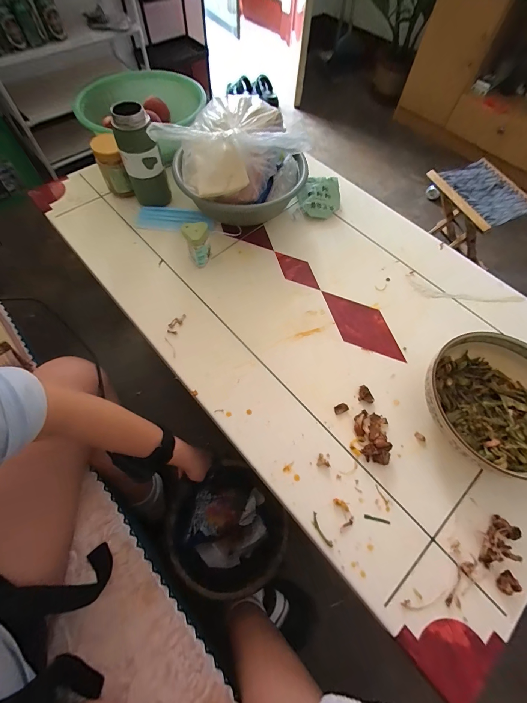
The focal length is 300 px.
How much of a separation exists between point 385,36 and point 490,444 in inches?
84.41

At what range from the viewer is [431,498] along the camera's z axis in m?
0.445

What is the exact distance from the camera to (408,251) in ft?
2.219

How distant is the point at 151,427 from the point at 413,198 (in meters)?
1.531

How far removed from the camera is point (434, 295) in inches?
24.23

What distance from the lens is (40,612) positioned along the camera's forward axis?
384mm

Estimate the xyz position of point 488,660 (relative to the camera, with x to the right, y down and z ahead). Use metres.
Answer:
(0.273, 0.374, 0.364)

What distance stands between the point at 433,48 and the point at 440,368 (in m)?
1.667

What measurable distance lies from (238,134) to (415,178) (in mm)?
1228

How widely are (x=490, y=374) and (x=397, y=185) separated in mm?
1272

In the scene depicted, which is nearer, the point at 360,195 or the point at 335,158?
the point at 360,195

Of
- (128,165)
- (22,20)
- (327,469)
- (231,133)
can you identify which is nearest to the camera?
(327,469)

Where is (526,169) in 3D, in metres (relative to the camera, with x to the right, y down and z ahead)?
(1.140, -0.789, 1.304)

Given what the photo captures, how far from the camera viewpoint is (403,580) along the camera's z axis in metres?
0.396

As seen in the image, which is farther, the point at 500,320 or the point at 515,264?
the point at 515,264

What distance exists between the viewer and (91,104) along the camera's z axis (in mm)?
787

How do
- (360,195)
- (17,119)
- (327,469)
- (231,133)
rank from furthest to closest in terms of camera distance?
(17,119), (360,195), (231,133), (327,469)

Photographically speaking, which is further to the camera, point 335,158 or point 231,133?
point 335,158

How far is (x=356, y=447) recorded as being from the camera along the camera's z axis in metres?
0.468

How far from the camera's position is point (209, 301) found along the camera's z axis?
62.5 cm

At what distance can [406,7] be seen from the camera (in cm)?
139.9

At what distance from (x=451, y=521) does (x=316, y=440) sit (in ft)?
0.713

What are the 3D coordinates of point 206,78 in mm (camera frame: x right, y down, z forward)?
(-308, -1477, 1629)
